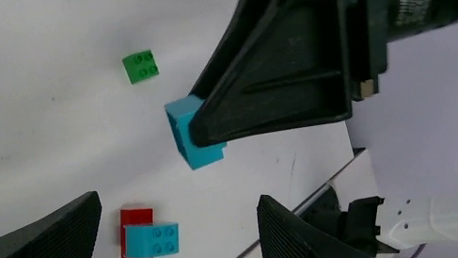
1. With respect to the gripper, is the green brick located on the left or on the right? Tell me briefly.
The answer is left.
2. Compute the distance along the gripper's forward axis from the finger tips to the green brick. Tell me briefly.
Approx. 27.0 centimetres.
